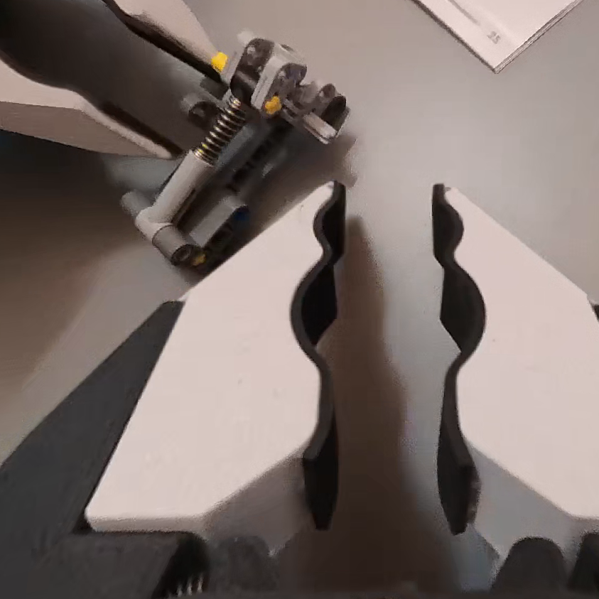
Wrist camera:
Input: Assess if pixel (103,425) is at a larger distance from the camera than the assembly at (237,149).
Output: Nope
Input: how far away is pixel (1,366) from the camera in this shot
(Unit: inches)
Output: 7.5 in
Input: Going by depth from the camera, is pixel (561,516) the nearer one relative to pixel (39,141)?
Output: Yep
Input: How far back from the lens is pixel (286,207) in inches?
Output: 6.6 in
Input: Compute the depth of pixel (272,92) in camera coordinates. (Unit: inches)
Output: 5.5 in
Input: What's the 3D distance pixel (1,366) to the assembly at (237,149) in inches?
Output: 3.9 in
